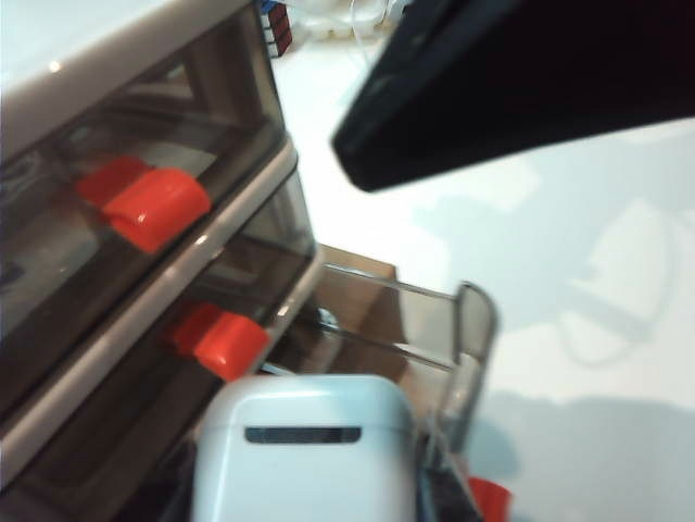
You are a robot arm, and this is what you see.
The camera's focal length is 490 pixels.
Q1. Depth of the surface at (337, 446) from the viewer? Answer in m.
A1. Somewhere near 0.091 meters.

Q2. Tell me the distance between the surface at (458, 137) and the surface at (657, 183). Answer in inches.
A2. Estimated: 15.6 inches.

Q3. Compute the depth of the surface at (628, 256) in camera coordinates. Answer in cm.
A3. The depth is 35.7 centimeters.

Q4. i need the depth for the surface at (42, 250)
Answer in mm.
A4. Roughly 101 millimeters from the viewpoint.

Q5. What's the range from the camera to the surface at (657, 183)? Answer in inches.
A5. Roughly 16.0 inches.

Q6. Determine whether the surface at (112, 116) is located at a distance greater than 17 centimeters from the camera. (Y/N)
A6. N

